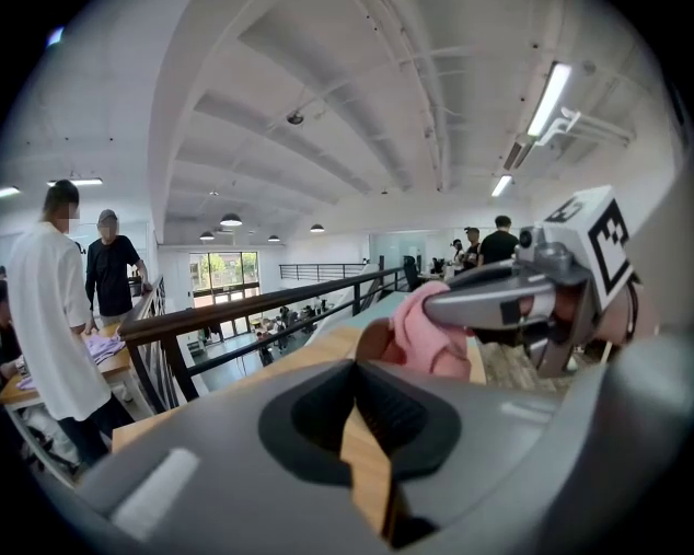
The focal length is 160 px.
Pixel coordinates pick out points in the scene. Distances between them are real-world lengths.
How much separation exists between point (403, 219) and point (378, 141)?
3.093 meters

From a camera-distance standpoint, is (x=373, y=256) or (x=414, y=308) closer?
(x=414, y=308)

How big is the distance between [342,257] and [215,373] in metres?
6.563

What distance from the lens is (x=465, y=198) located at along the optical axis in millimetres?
4535

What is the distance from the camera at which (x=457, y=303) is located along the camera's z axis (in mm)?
113

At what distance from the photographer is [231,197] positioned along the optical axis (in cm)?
453.1

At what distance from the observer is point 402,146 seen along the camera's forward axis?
309.0 cm

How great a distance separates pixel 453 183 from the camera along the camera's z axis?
4393mm

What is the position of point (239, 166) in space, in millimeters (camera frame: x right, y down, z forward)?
(-2795, -2856, 3368)

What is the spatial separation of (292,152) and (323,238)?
401.5 cm

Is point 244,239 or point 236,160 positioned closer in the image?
point 236,160

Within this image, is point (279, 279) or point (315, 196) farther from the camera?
point (279, 279)

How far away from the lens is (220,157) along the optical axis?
2888 mm

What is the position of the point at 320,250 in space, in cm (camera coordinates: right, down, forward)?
(-120.6, -123.4, 731.2)

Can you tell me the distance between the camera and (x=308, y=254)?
24.852ft

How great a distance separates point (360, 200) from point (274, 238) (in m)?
4.215

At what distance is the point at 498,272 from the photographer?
128mm

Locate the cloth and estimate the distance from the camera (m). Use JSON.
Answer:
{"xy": [428, 331], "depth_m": 0.129}
